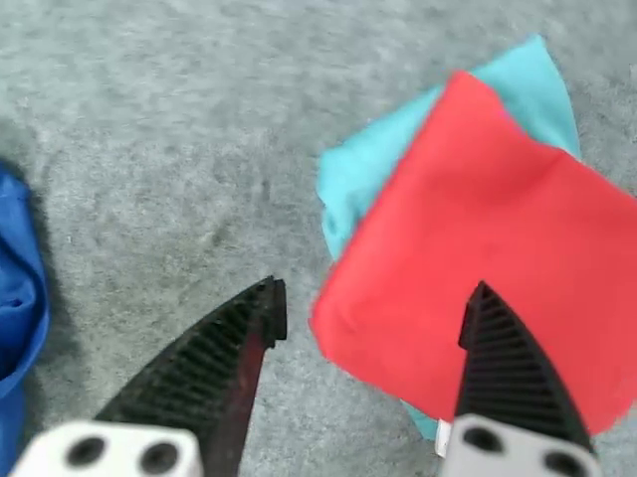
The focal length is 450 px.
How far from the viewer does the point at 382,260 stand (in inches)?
7.84

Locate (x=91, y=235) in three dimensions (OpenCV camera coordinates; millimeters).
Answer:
(-115, 2, 235)

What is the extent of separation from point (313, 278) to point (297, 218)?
35 millimetres

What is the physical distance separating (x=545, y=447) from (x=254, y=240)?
7.21 inches

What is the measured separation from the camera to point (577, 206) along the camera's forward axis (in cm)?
21.1

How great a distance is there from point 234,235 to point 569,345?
0.174m

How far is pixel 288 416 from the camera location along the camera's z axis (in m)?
0.265

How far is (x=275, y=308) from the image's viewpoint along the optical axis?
5.00 inches

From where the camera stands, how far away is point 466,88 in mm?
195

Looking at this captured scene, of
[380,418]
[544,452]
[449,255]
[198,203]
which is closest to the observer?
[544,452]

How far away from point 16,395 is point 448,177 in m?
0.250

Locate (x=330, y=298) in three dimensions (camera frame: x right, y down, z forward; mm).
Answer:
(8, 29, 194)

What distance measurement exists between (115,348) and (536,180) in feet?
0.761

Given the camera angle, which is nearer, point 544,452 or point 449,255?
point 544,452

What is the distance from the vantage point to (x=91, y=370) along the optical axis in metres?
0.253

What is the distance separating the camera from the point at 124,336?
249 mm

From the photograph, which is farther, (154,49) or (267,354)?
(267,354)

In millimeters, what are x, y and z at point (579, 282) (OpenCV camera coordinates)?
(126, 24, 215)

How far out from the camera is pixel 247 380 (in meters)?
0.106

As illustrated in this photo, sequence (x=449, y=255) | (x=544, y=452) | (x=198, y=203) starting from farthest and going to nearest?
(x=198, y=203)
(x=449, y=255)
(x=544, y=452)

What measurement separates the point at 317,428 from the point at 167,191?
0.530 ft

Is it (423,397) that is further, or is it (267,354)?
(267,354)

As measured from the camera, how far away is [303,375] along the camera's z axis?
0.853 ft
